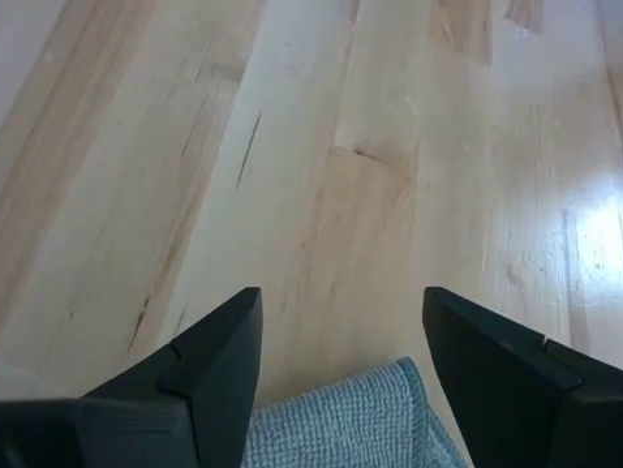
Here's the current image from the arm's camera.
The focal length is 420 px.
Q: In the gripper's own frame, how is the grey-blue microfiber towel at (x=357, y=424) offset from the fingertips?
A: 0.004 meters to the right, 0.056 meters down, 0.016 meters forward
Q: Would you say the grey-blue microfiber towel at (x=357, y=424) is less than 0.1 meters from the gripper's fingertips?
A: yes
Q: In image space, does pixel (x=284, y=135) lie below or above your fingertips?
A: above
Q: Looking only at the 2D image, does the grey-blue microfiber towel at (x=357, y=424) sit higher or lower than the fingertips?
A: lower
